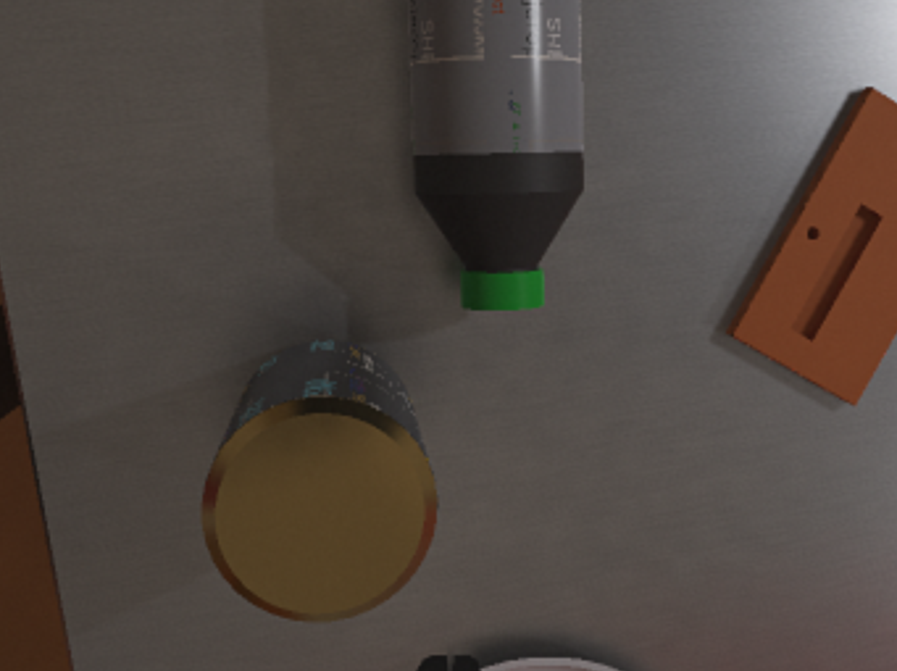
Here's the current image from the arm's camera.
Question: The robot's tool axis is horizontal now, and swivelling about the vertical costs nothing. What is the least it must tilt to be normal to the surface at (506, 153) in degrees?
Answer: 87

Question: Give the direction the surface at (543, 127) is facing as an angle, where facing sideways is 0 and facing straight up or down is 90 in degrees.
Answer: 66

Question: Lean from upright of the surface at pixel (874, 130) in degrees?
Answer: 90

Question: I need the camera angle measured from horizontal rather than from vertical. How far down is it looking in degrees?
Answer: 81

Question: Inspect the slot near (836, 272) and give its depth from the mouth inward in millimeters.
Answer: 6

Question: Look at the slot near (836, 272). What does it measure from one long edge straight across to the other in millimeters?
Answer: 11

